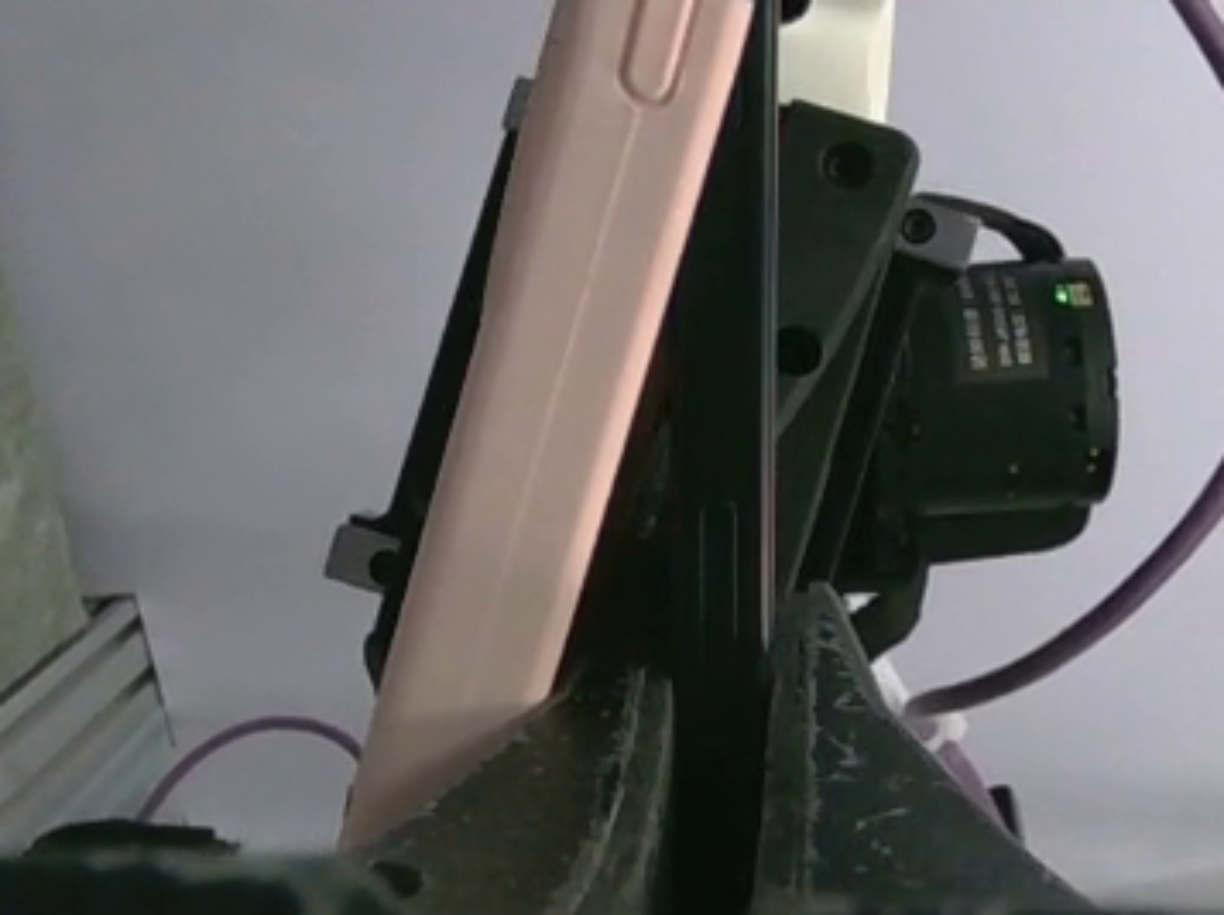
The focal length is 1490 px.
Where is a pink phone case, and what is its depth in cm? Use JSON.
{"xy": [646, 25], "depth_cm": 10.0}
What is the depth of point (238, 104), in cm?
73.5
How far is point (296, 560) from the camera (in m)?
0.809
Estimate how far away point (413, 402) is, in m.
0.782
